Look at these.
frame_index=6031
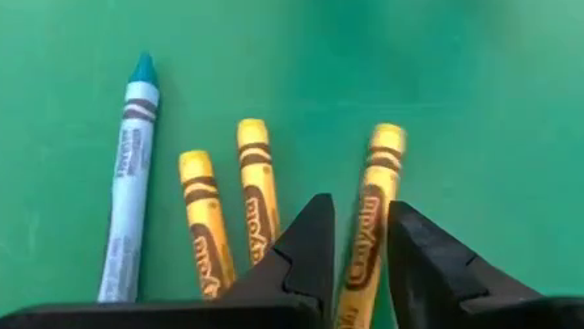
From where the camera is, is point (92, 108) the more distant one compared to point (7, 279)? Yes
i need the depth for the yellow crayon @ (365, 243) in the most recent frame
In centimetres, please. 11.3
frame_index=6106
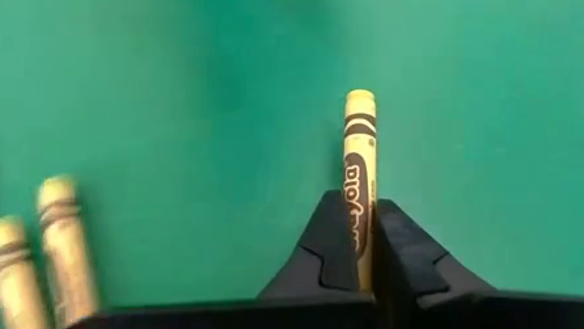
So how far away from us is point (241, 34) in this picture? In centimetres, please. 17.0
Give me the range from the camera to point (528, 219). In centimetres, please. 13.7
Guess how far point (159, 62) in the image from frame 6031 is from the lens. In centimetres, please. 14.0
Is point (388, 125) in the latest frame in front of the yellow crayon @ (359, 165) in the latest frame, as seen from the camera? No
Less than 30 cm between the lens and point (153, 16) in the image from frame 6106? Yes
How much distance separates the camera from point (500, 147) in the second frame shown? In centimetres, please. 14.9
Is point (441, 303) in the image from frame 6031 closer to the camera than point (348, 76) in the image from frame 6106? Yes
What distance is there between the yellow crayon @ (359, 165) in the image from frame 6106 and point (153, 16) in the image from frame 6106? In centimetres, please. 11.3
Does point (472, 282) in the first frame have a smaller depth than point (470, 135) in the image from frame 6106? Yes
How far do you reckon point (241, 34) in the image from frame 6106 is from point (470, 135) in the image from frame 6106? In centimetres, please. 9.7
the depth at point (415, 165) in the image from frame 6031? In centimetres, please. 13.4
